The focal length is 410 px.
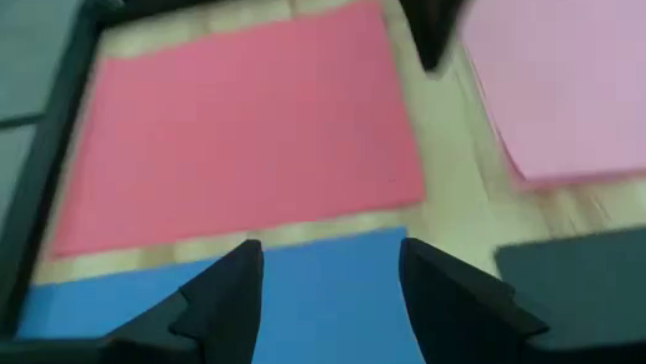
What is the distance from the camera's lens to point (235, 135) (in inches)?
14.02

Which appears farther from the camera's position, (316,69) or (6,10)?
(6,10)

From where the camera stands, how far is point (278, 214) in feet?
1.015

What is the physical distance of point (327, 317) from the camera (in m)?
0.265

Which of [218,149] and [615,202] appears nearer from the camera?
[615,202]

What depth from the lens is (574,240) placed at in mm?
263

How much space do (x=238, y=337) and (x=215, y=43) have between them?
403 mm

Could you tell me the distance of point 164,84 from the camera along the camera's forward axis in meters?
0.407

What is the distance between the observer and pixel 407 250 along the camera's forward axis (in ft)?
0.337

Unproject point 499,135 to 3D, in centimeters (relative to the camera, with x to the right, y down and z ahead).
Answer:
(13.0, -3.4, 30.9)

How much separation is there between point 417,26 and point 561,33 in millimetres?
168

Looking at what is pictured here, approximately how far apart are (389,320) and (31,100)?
6.764 feet

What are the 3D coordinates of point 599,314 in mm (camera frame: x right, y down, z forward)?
(159, 76, 239)

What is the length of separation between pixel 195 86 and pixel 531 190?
1.011 feet

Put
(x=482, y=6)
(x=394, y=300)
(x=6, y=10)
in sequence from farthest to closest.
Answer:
(x=6, y=10) > (x=482, y=6) > (x=394, y=300)

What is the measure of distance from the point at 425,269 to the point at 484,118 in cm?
26.0

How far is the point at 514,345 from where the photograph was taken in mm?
62

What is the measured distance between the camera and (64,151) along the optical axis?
381 millimetres

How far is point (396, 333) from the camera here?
0.253 meters

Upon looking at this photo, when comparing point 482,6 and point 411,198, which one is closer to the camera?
point 411,198

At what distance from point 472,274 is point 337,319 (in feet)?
0.633

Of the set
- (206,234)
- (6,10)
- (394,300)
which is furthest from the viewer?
(6,10)

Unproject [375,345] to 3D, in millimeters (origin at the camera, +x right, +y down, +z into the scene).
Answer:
(32, 102, 251)
